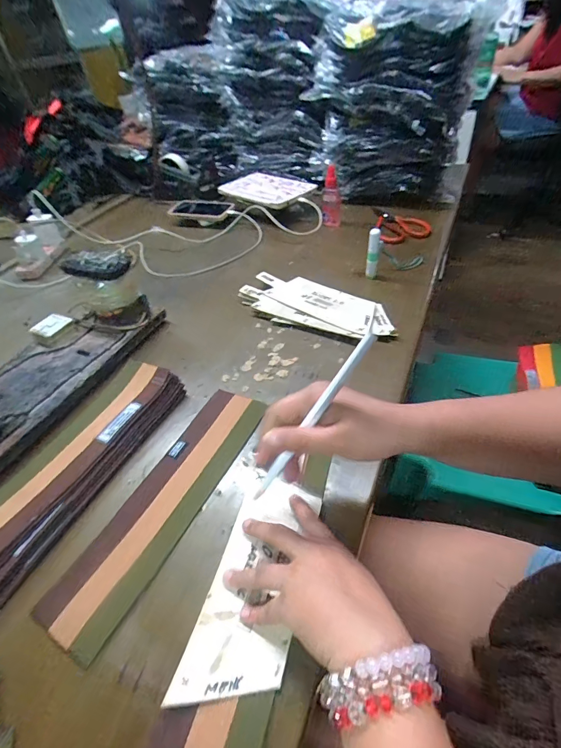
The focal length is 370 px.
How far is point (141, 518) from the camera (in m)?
0.392
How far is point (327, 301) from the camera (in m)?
0.588
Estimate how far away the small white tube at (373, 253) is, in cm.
63.4
